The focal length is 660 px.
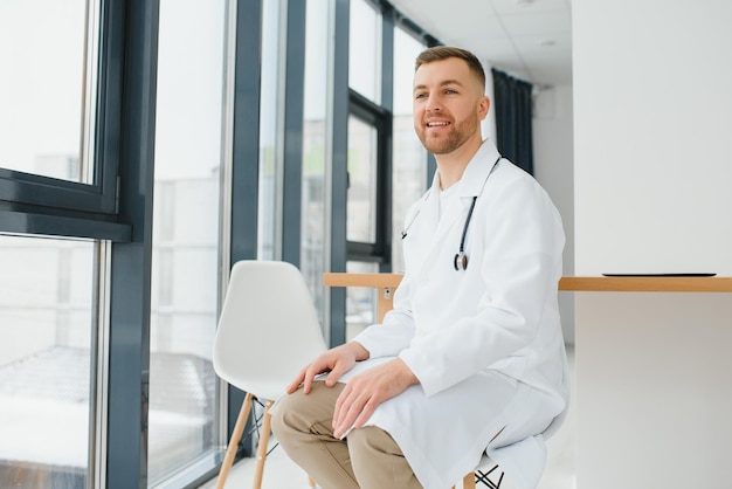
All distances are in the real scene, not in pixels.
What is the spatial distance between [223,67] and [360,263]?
1.98 metres

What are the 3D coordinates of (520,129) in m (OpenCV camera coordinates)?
(1.50, -1.11, 6.38)

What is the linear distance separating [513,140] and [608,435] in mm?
4283

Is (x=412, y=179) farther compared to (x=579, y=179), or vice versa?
(x=412, y=179)

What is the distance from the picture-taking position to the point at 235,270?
2080 mm

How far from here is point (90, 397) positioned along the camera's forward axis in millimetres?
1872

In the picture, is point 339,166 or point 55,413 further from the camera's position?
point 339,166

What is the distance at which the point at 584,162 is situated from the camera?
2.28 metres

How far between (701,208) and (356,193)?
2537 millimetres

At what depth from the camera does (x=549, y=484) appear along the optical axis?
2.36 meters

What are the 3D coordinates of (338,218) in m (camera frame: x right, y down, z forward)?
(-0.15, -0.14, 3.59)

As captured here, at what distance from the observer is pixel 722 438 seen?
211 cm

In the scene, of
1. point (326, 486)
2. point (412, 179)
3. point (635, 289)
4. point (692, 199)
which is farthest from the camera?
point (412, 179)

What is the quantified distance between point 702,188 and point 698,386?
0.64m

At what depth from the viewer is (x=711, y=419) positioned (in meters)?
2.12

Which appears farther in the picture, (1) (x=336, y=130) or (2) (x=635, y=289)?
(1) (x=336, y=130)

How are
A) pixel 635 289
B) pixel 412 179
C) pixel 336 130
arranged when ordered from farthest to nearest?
pixel 412 179 > pixel 336 130 > pixel 635 289

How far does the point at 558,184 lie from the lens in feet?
21.6

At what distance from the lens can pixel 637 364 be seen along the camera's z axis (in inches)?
85.7

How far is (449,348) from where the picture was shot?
1.11 m

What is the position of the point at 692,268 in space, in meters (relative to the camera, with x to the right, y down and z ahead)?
(1.07, 0.08, 2.16)

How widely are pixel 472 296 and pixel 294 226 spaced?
192 centimetres

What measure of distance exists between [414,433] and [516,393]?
0.80 feet
